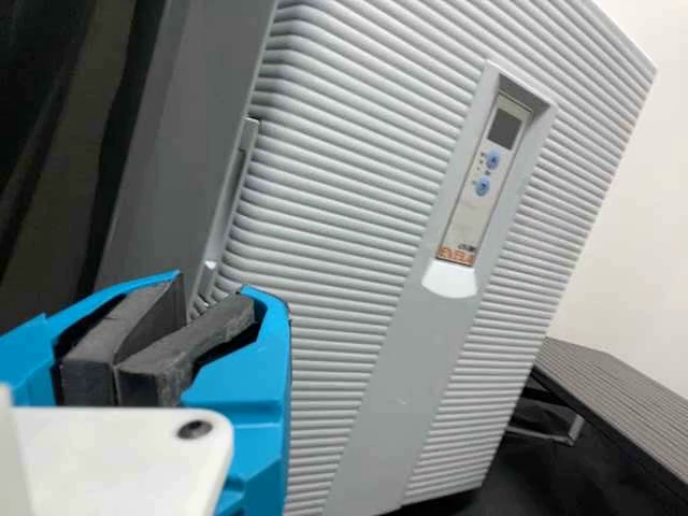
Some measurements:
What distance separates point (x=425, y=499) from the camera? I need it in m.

0.412 meters.

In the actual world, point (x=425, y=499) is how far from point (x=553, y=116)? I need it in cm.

32.1 centimeters.

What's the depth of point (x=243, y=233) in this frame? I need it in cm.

25.7 centimeters.

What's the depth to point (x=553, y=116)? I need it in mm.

338 millimeters.

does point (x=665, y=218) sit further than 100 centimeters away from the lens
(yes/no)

No.

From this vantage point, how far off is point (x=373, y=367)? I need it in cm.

32.7 centimeters.

